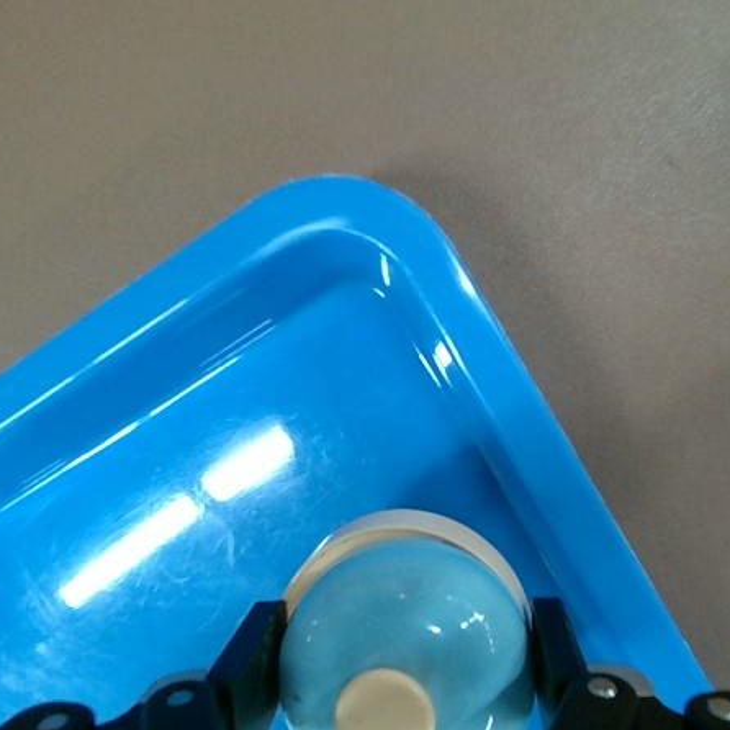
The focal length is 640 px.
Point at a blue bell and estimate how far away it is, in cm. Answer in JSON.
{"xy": [405, 642], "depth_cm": 12.7}
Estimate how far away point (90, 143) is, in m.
0.196
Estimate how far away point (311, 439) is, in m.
0.192
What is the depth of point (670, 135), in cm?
17.5
